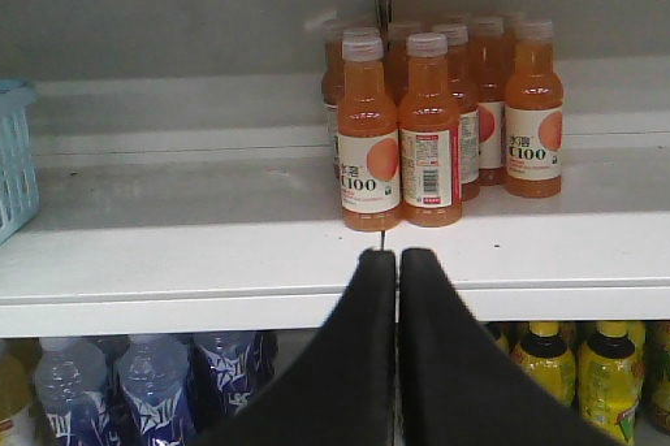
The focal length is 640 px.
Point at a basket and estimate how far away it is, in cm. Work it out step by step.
Location: (9, 200)
Opposite edges: (9, 81), (9, 237)
Size in the image = 237 - 81 = 156 px
True size ≈ 16.8 cm
Depth = focal length · true size / size in the image = 640 · 16.8 / 156 = 68.9 cm
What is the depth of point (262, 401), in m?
0.07
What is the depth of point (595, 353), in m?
0.66
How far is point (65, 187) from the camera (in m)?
0.82
